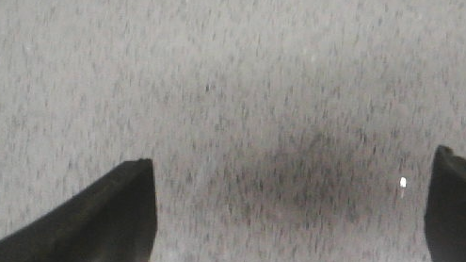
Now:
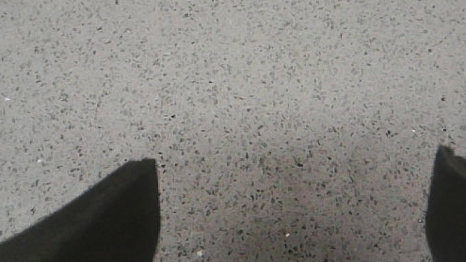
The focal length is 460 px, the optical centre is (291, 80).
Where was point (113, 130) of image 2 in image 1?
hidden
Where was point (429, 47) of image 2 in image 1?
out of view
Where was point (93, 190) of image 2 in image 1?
on the gripper
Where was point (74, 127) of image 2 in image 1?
hidden
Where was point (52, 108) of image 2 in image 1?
hidden
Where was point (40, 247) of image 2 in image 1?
on the gripper
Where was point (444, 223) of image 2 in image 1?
on the gripper
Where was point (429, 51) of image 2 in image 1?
out of view
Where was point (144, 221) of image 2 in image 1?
on the gripper
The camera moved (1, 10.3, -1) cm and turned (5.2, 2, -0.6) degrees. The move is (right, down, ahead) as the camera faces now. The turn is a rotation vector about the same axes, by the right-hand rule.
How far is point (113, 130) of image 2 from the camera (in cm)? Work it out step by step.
Match in image 1: hidden, so can't triangulate
Depth ≈ 28.1 cm
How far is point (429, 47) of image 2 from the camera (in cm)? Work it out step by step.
Match in image 1: out of view, so can't triangulate
Depth ≈ 29.7 cm
